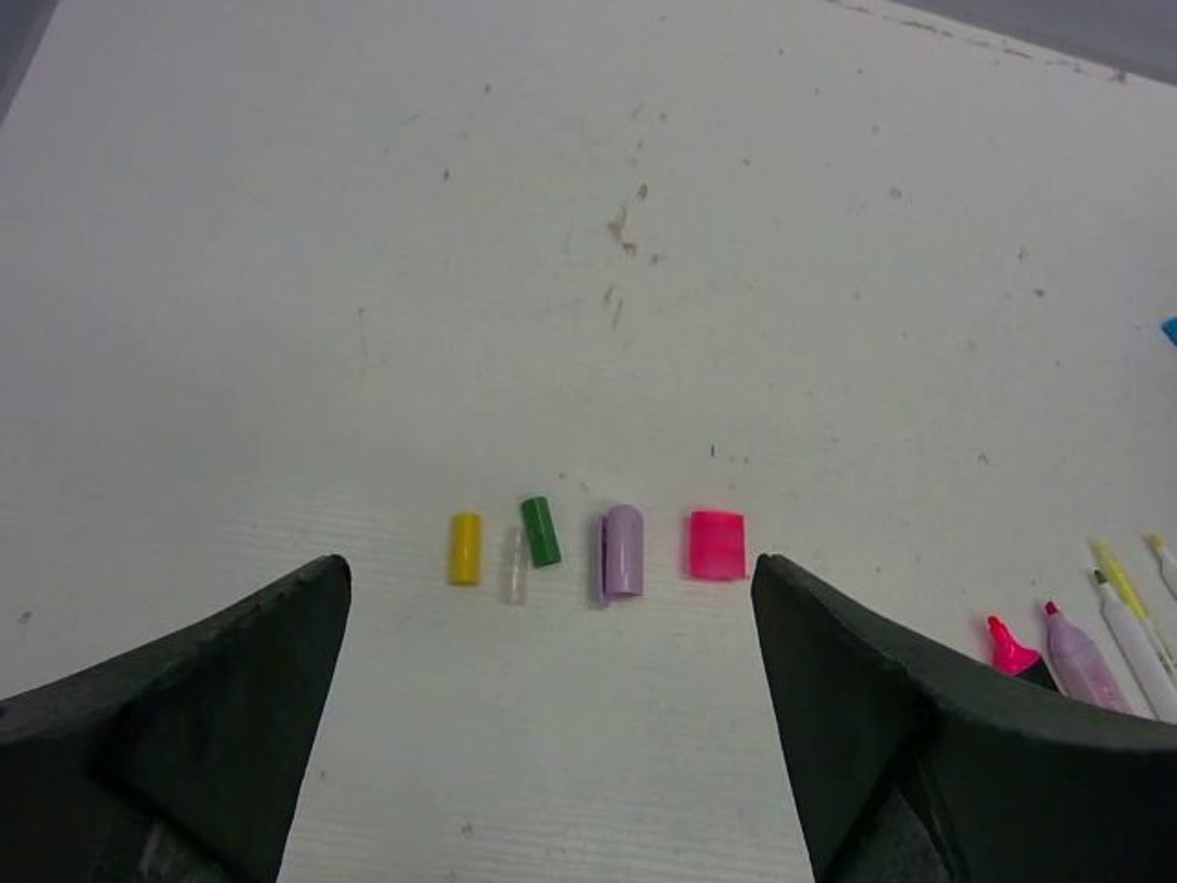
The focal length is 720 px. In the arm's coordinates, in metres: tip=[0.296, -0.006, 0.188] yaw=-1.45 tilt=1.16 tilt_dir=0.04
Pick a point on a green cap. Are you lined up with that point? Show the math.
Green cap: pixel (537, 519)
Spot straight below the gripper: (501, 624)
Offset right in the picture ≈ 0.014 m
Offset up in the picture ≈ 0.046 m
Picture right, in the arm's axes = (cos(yaw), sin(yaw)) = (cos(-1.45), sin(-1.45)) = (0.121, -0.993)
Picture up, in the arm's axes = (-sin(yaw), cos(yaw)) = (0.993, 0.121)
Move = offset right × picture right + offset up × picture up = 0.014 × (0.121, -0.993) + 0.046 × (0.993, 0.121) = (0.047, -0.008) m
Target = tip + move = (0.296, -0.006) + (0.047, -0.008) = (0.343, -0.014) m
Length of the move = √(0.047² + (-0.008)²) = 0.048 m
Lined up (within 0.02 m)? 0.048 ≥ 0.02, so no
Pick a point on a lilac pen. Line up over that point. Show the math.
Lilac pen: pixel (1089, 681)
Spot straight below the gripper: (501, 624)
Offset right in the picture ≈ 0.289 m
Offset up in the picture ≈ -0.025 m
Picture right, in the arm's axes = (cos(yaw), sin(yaw)) = (cos(-1.45), sin(-1.45)) = (0.121, -0.993)
Picture up, in the arm's axes = (-sin(yaw), cos(yaw)) = (0.993, 0.121)
Move = offset right × picture right + offset up × picture up = 0.289 × (0.121, -0.993) + (-0.025) × (0.993, 0.121) = (0.010, -0.290) m
Target = tip + move = (0.296, -0.006) + (0.010, -0.290) = (0.306, -0.296) m
Length of the move = √(0.010² + (-0.290)²) = 0.290 m
Lined up before moving (within 0.02 m)? 0.290 ≥ 0.02, so no
